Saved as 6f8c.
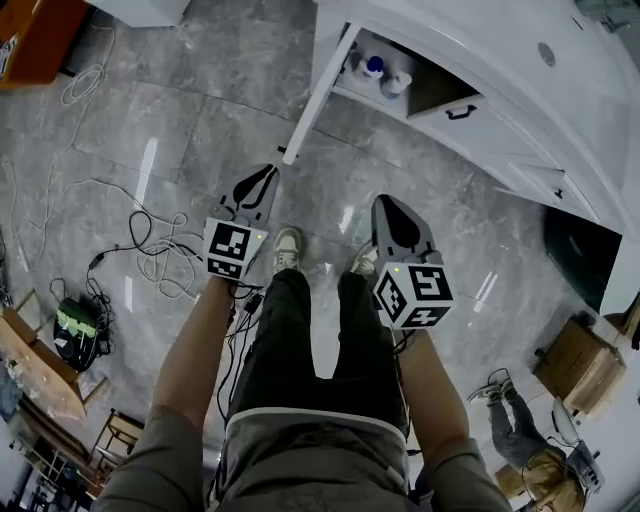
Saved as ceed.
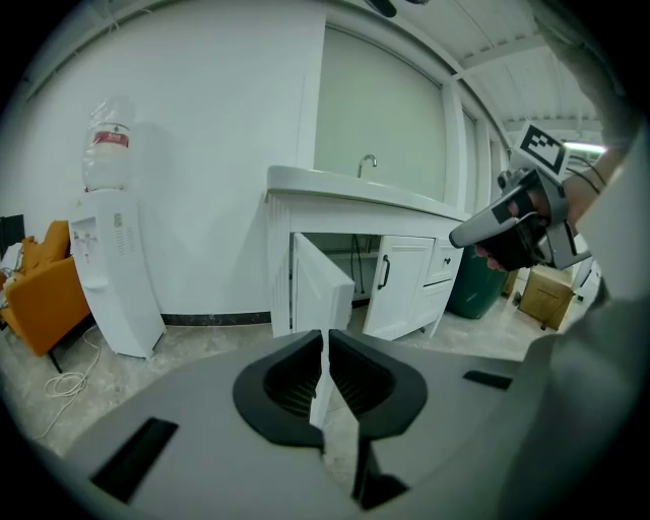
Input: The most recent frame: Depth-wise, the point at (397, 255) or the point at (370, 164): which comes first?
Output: The point at (397, 255)
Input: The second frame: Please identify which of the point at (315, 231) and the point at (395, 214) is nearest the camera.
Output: The point at (315, 231)
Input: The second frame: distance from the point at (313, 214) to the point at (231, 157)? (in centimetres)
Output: 64.6 cm
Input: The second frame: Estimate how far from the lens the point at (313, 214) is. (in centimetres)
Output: 36.7 cm
